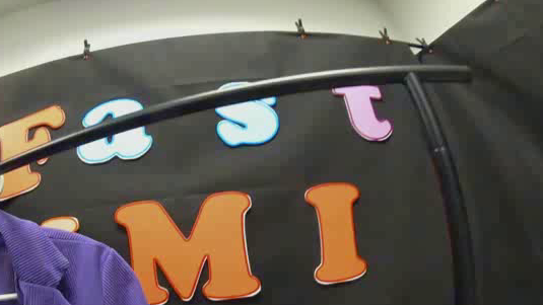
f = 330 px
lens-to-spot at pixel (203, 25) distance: 48.9 inches
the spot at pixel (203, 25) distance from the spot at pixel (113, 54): 15.2 inches
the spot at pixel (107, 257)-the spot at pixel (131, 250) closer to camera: the spot at pixel (107, 257)
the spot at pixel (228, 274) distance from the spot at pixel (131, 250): 10.7 inches
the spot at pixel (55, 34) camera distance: 41.7 inches
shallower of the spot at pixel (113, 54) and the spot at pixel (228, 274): the spot at pixel (228, 274)
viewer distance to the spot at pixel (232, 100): 12.0 inches
